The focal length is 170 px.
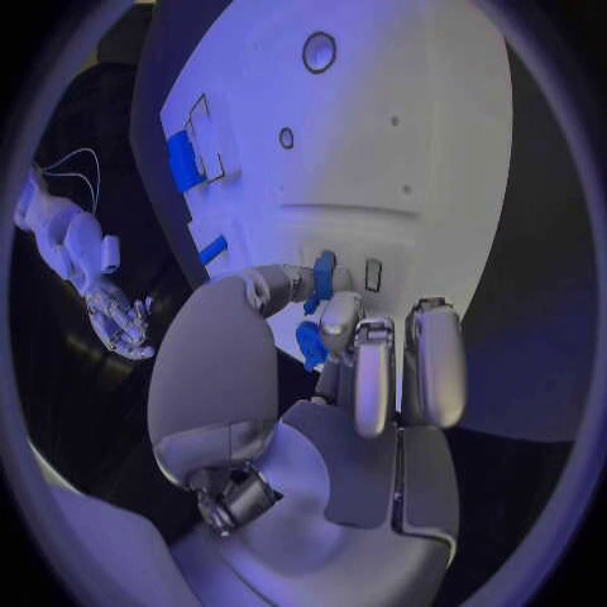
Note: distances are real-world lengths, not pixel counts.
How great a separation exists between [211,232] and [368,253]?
0.658 ft

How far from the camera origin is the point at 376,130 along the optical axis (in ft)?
0.222

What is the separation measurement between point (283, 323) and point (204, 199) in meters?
0.183

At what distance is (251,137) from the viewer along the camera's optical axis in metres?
0.113

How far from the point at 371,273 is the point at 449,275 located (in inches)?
2.15

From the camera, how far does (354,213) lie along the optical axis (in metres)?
0.105

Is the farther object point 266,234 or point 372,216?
point 266,234

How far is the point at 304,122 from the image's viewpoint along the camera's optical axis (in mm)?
83

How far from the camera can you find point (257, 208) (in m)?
0.154

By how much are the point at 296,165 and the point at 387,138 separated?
6.1 centimetres

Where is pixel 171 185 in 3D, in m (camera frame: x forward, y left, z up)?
(0.232, 0.248, 0.175)

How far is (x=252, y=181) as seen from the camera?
139 mm

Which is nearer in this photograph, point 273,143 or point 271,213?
point 273,143

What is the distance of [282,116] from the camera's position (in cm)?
8.8

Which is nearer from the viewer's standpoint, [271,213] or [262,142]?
[262,142]

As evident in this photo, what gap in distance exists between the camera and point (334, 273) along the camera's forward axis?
127mm

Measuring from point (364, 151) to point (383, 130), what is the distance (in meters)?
0.014

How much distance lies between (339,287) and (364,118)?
90 mm

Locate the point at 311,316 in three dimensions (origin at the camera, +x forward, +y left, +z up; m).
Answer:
(0.211, -0.007, -0.012)

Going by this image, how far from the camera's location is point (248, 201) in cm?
15.5

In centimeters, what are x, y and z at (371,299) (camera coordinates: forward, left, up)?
(13.1, -5.1, 0.3)
